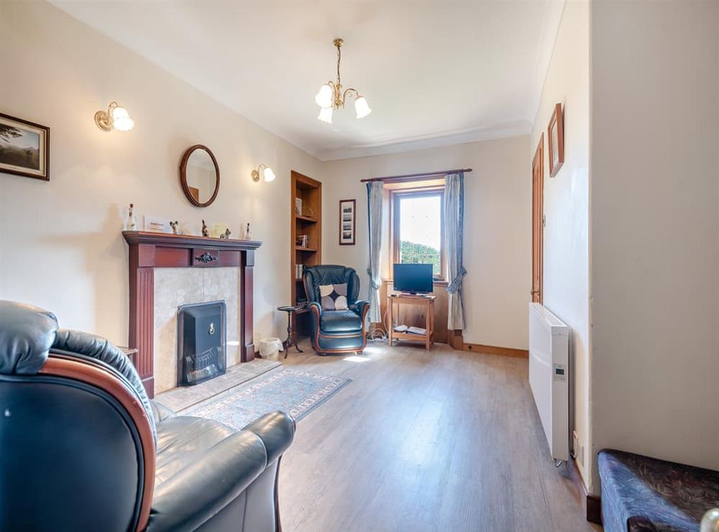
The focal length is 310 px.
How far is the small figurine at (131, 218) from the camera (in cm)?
256.8
